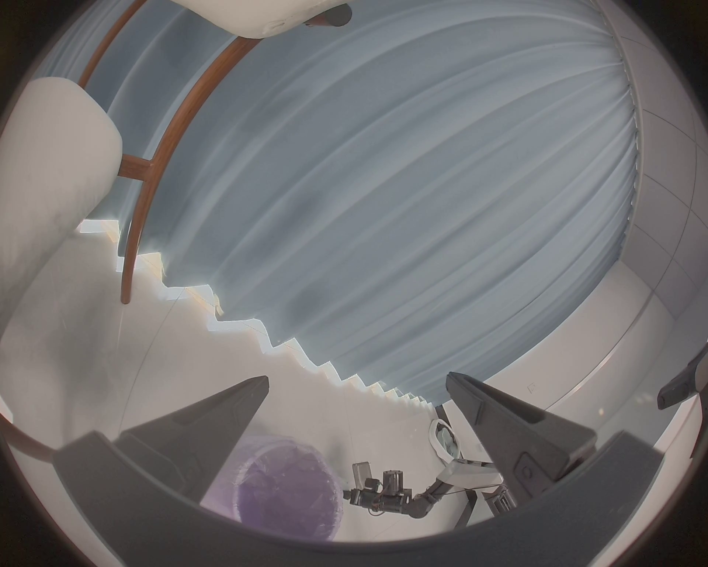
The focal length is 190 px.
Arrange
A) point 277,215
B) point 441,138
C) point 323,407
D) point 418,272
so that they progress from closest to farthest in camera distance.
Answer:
point 441,138 → point 277,215 → point 418,272 → point 323,407

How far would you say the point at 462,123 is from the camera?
0.302 meters

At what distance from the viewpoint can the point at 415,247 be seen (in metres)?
0.503

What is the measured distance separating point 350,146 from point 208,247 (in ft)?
1.430

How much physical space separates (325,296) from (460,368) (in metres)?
1.105

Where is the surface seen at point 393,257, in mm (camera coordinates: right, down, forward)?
(110, -74, 523)

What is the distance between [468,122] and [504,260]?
0.521 m

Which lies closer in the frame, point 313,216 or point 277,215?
point 313,216

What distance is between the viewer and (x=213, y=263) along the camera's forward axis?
488 millimetres

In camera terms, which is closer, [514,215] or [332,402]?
[514,215]

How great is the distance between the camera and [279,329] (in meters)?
0.654

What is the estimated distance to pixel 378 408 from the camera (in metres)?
1.014

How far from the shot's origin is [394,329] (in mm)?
792

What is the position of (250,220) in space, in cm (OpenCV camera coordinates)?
(-26.6, -16.4, 44.5)

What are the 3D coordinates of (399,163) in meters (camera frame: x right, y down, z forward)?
(0.094, -0.249, 0.353)

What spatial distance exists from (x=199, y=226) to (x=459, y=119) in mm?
623

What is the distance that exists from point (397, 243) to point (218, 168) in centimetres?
47.7

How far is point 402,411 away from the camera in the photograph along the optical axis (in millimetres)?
1217

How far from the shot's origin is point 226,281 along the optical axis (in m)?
0.525

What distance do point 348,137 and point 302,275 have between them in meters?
0.402

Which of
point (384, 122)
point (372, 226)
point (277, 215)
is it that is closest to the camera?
point (384, 122)

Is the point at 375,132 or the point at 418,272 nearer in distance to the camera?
the point at 375,132

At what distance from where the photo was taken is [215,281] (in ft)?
1.778
